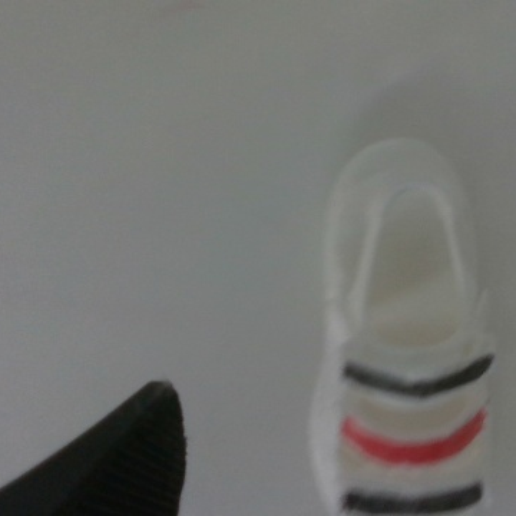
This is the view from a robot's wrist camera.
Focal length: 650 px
In the pointing direction, the distance still to close between the jaws and the shoe at (399, 427) is 5.0 cm.
Lining my fingers up with the shoe at (399, 427) takes a sideways move of 1.1 cm right.
